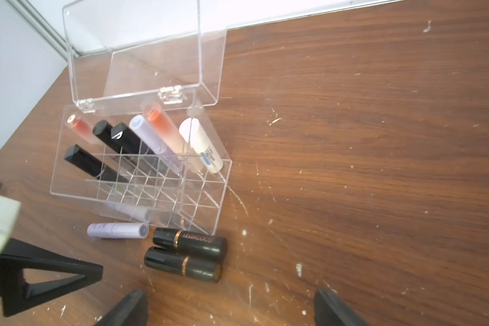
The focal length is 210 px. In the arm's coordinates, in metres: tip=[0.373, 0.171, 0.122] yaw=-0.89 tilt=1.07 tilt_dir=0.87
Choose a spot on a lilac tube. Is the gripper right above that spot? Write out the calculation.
Lilac tube: pixel (116, 230)
Going straight down, the gripper lands at: (260, 312)
Error right in the image ≈ -0.164 m
Error up in the image ≈ 0.079 m
Image right, in the arm's axes = (cos(yaw), sin(yaw)) = (cos(-0.89), sin(-0.89)) = (0.629, -0.777)
Image up, in the arm's axes = (-sin(yaw), cos(yaw)) = (0.777, 0.629)
Move = error right × image right + error up × image up = -0.164 × (0.629, -0.777) + 0.079 × (0.777, 0.629) = (-0.042, 0.177) m
Target = tip + move = (0.373, 0.171) + (-0.042, 0.177) = (0.331, 0.348) m
Distance to move = √((-0.042)² + 0.177²) = 0.182 m
Lined up (within 0.02 m)? 0.182 ≥ 0.02, so no
